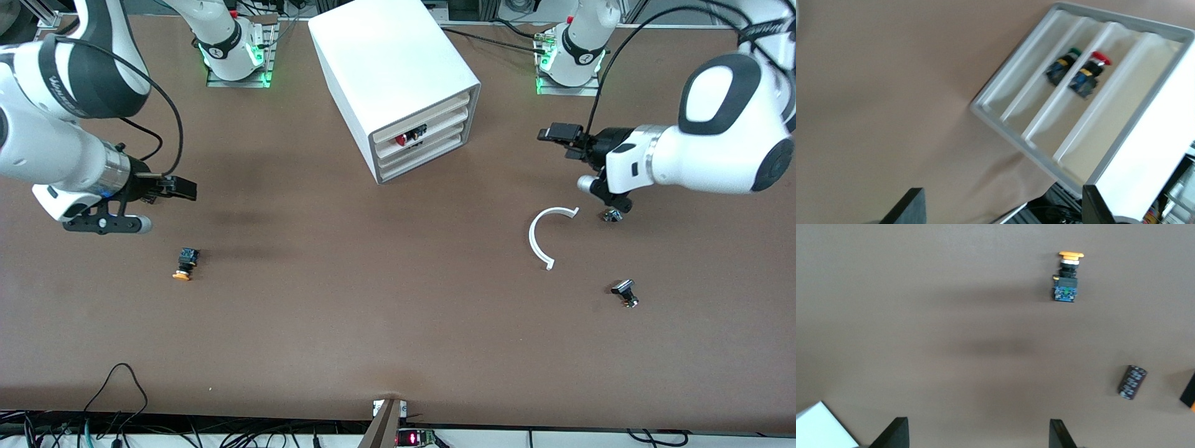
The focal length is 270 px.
Q1. Straight-line distance, gripper fingertips to the green-headed button located at (1063, 66)?
A1. 35.6 centimetres

